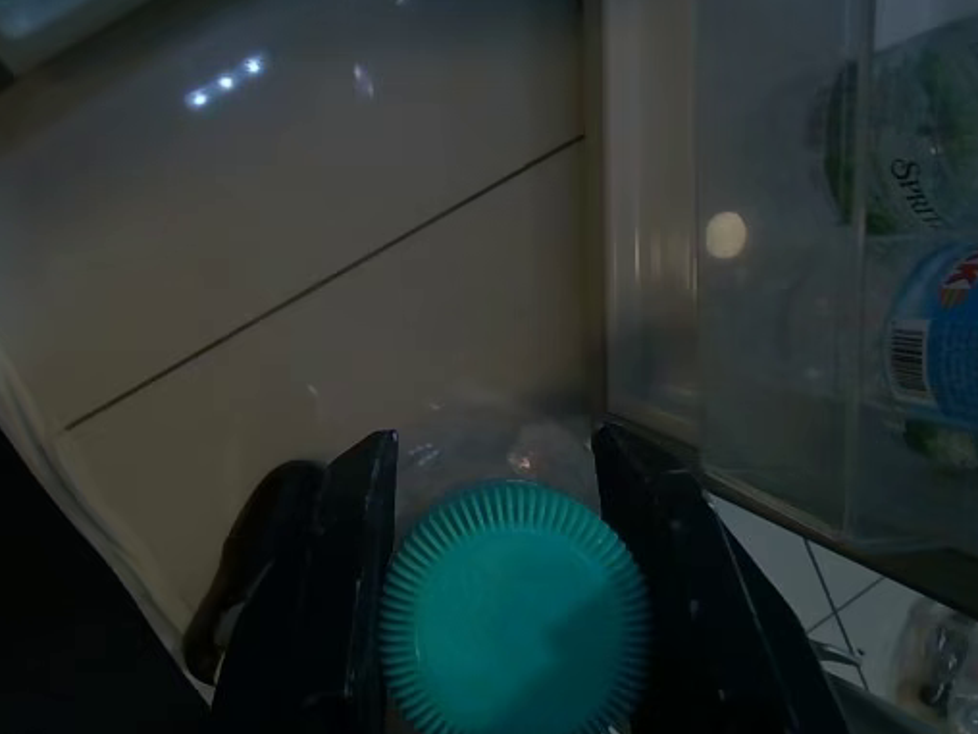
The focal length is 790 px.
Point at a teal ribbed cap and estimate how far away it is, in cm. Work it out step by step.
Position in the image: (513, 625)
Endpoints: (384, 614), (647, 633)
Apparent size = √((647 − 384)² + (633 − 614)²) = 264 px
Actual size ≈ 2.7 cm
Depth = focal length × actual size / apparent size = 790 × 2.7 / 264 = 8.1 cm
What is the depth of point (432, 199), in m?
0.670
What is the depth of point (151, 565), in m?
0.667
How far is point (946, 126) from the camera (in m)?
0.270
